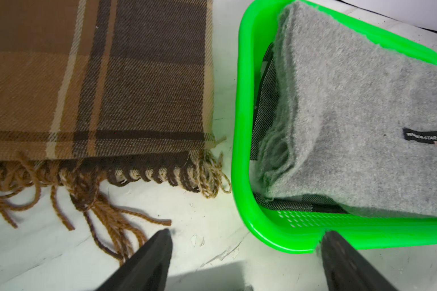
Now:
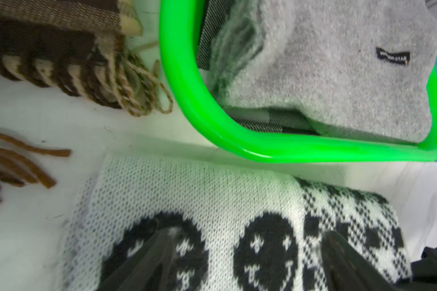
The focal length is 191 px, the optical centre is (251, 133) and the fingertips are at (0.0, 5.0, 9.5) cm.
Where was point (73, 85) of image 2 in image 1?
[176, 181]
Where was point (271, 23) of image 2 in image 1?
[300, 146]
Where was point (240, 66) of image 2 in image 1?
[278, 175]
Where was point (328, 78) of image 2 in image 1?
[350, 171]
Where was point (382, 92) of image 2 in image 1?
[410, 171]
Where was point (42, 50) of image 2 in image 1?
[162, 163]
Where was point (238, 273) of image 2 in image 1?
out of view
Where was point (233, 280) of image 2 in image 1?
out of view
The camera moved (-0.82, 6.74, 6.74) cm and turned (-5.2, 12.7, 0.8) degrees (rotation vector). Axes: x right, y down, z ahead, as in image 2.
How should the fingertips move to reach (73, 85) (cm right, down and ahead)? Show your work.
In image 1: (176, 181)
Lens distortion: small, but non-square pixels can throw off triangulation
Depth ≈ 13.9 cm
Right of the camera ≈ -13.0 cm
Down from the camera ≈ -3.3 cm
From the fingertips = (right, down, depth) - fingertips = (-13.0, -3.3, 13.9) - (0.0, 5.0, 9.5) = (-13.0, -8.3, 4.4) cm
Between the fingers? no
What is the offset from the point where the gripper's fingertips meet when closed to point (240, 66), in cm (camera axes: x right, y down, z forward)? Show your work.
In image 1: (278, 175)
Lens distortion: small, but non-square pixels can throw off triangulation
Depth ≈ 14.0 cm
Right of the camera ≈ -0.8 cm
Down from the camera ≈ -4.6 cm
From the fingertips = (right, down, depth) - fingertips = (-0.8, -4.6, 14.0) - (0.0, 5.0, 9.5) = (-0.8, -9.6, 4.5) cm
Between the fingers? no
